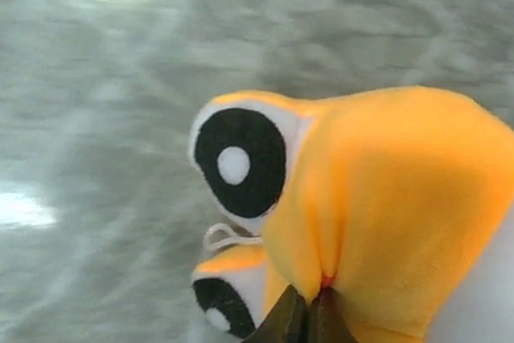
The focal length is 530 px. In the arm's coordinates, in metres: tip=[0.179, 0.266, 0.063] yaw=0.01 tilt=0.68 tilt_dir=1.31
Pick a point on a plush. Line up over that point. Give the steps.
Plush: at (396, 197)
Spot straight below the gripper: (286, 252)
Offset right in the image: about 0.018 m
Offset up in the image: about 0.032 m
Image right, in the arm's axes = (cos(yaw), sin(yaw)) = (cos(0.01), sin(0.01)) = (1.000, 0.010)
Image up, in the arm's axes = (-sin(yaw), cos(yaw)) = (-0.010, 1.000)
Move = offset right * image right + offset up * image up = 0.018 * (1.000, 0.010) + 0.032 * (-0.010, 1.000) = (0.018, 0.032) m
Target = tip + move = (0.179, 0.266) + (0.018, 0.032) = (0.197, 0.298) m
Length of the move = sqrt(0.018^2 + 0.032^2) = 0.037 m
Lined up already (within 0.02 m)? 0.037 >= 0.02, so no
